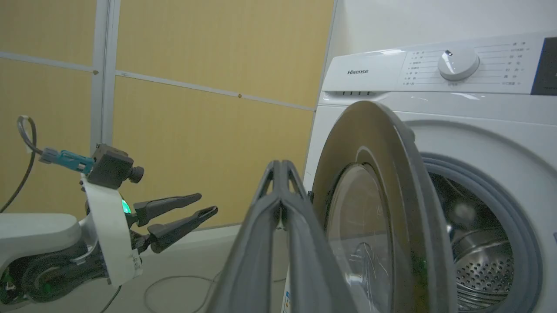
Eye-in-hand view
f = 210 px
When the spot at (181, 29) and the spot at (326, 25) are compared by distance to the camera, the closer is the spot at (181, 29).
The distance from the camera to the spot at (217, 134) comes out to 104cm.
Along the camera's viewing axis, the spot at (121, 58) is 78cm out.
The 3D distance between the spot at (508, 53) and the spot at (121, 58) comes to 108cm.
Along the camera's viewing axis, the spot at (216, 86) is 99cm out.
From the lens, the spot at (508, 53) is about 31cm away.
